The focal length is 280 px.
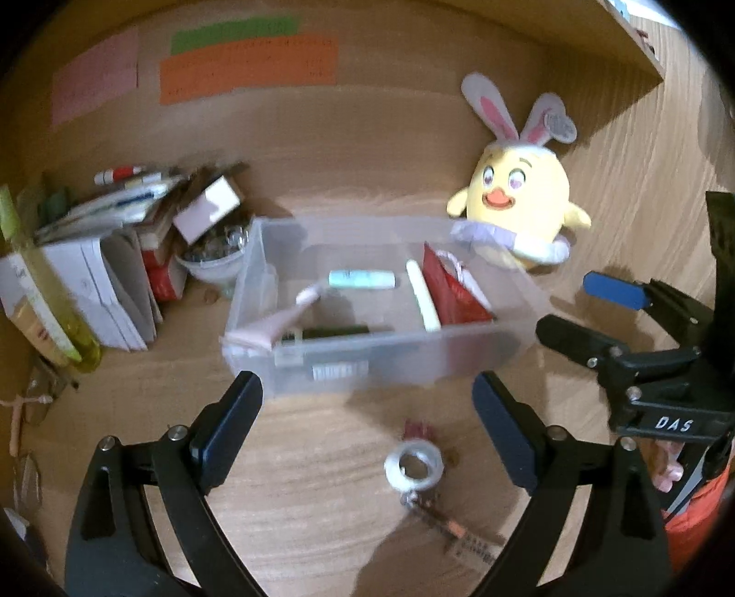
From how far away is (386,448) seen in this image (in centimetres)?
19.2

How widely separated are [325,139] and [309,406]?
29.7cm

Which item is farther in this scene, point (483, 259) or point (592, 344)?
point (483, 259)

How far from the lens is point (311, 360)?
17.7cm

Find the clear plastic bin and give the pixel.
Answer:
(382, 363)

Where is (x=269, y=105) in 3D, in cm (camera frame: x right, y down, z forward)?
(-11.2, -22.1, 25.4)

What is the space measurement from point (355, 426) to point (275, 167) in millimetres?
300

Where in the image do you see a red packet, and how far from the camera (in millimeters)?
[453,290], 242 millimeters

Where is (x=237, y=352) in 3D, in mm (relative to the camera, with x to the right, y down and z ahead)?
(-78, 32, 155)

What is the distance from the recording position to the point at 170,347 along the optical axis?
0.768ft

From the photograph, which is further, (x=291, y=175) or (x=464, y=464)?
(x=291, y=175)

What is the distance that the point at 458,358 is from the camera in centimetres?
21.7

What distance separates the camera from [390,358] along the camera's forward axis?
0.194m

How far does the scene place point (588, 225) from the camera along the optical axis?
247 mm

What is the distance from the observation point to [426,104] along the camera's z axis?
0.302 meters

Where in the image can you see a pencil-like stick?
(465,538)

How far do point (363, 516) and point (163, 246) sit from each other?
0.302m

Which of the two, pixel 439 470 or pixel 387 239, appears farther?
pixel 387 239

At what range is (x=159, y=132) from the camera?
22.0cm
